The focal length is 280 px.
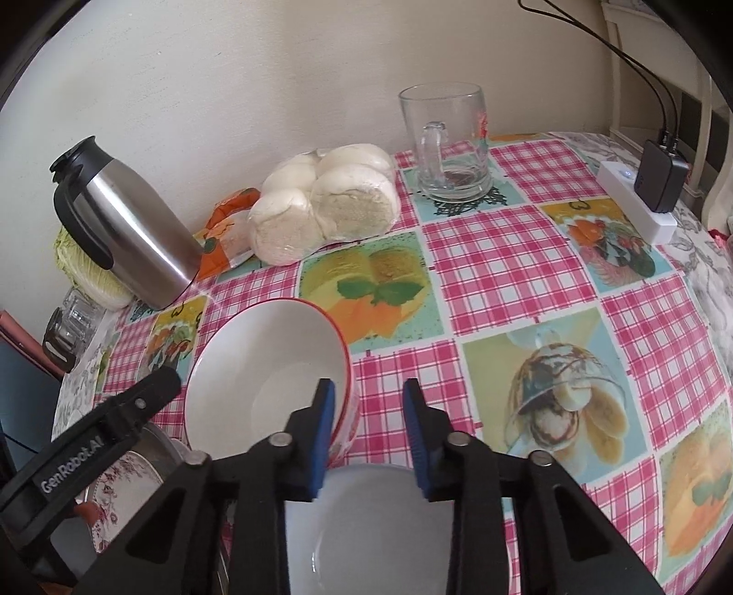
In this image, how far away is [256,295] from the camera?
26.4 cm

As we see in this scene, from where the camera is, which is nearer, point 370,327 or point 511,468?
point 511,468

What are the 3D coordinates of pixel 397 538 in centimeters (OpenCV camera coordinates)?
(1.6, 11.2, 10.7)

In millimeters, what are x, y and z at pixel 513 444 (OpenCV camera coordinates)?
(88, 77, 137)

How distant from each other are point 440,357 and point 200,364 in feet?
0.524

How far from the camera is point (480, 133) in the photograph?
203 millimetres

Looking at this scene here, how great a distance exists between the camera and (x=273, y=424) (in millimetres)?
184

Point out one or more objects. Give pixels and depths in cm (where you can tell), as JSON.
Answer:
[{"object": "power strip", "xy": [642, 203]}, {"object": "red-rimmed bowl", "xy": [270, 371], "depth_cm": 20.2}, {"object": "bench", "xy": [527, 256], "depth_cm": 19.9}]

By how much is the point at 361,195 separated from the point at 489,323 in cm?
14.3

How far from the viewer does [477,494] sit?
2.10 inches

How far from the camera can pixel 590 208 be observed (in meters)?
0.206

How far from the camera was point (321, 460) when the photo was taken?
7.8 cm

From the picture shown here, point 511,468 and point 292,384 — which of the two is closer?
point 511,468

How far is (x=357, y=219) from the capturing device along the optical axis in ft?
0.793

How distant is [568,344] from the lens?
0.508 ft

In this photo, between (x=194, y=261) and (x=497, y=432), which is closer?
(x=497, y=432)

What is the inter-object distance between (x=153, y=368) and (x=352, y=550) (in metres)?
0.300

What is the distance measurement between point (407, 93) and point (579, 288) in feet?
0.774
